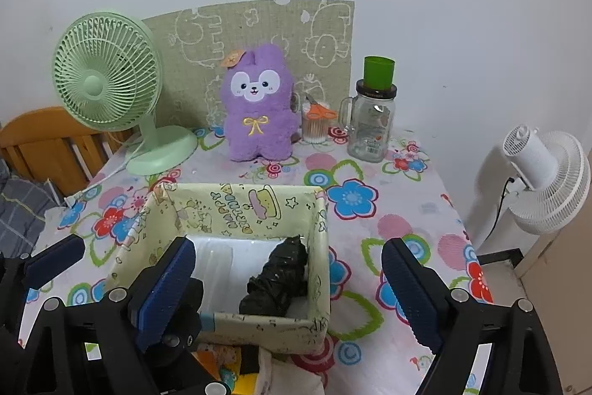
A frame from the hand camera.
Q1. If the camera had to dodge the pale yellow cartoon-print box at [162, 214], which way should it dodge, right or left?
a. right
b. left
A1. a. right

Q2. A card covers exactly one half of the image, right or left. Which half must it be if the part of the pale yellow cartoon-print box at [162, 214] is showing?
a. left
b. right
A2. b. right

